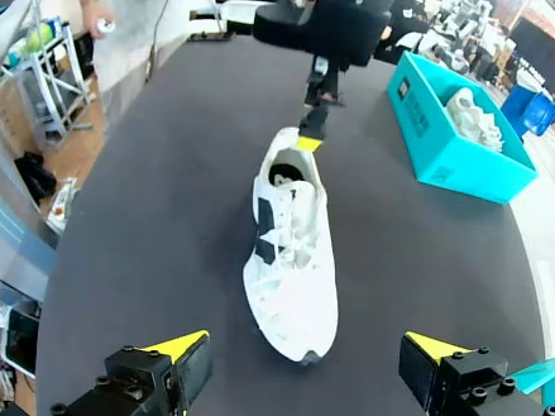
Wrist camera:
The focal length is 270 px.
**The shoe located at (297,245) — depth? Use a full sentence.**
The scene depth at the shoe located at (297,245) is 289 millimetres.

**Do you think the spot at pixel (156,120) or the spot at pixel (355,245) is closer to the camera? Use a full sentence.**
Of the spot at pixel (156,120) and the spot at pixel (355,245), the camera is closer to the spot at pixel (355,245).

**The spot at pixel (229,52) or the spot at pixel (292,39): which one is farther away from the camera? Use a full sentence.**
Of the pair the spot at pixel (229,52) and the spot at pixel (292,39), the one farther out is the spot at pixel (229,52).

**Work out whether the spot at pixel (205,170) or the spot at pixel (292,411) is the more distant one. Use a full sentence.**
When the spot at pixel (205,170) and the spot at pixel (292,411) are compared by camera distance, the farther is the spot at pixel (205,170).

